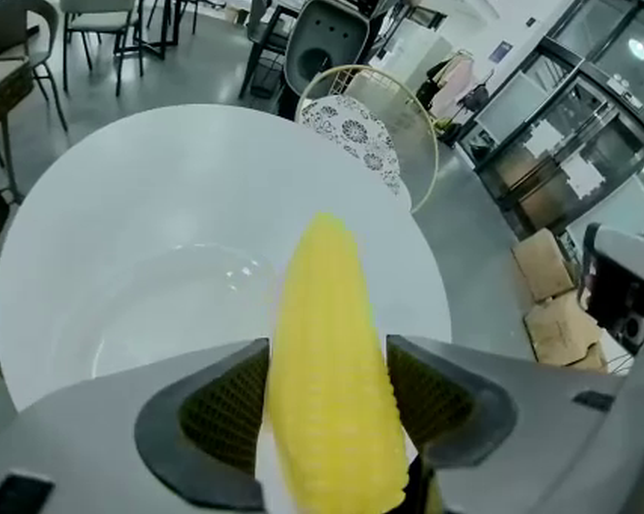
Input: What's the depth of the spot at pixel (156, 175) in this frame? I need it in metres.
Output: I'd estimate 0.198 metres.
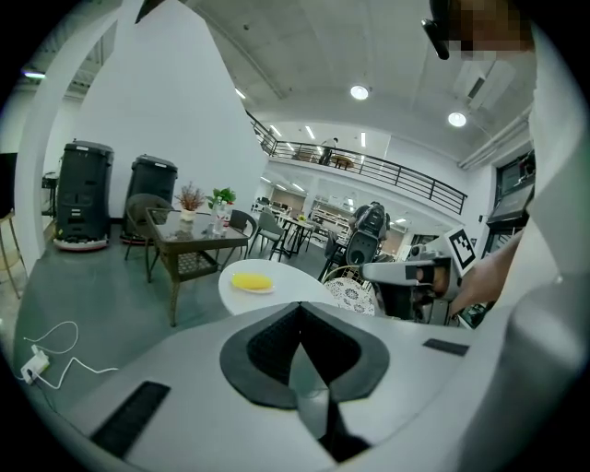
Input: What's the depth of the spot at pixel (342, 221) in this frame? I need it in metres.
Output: I'd estimate 4.805 metres.
